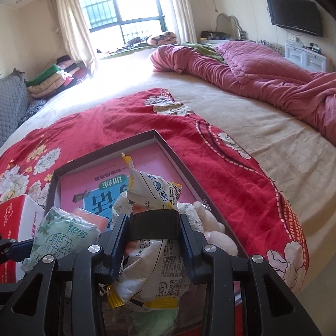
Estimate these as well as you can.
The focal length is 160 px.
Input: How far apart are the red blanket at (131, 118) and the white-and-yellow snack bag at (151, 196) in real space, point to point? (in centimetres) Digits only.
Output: 33.2
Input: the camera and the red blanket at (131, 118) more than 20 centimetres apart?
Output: Yes
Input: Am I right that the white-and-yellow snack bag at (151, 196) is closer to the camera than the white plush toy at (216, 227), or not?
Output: Yes
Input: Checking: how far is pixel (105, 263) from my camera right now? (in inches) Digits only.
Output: 2.6
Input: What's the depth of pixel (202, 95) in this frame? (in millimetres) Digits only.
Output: 525
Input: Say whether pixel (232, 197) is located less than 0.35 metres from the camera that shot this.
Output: Yes
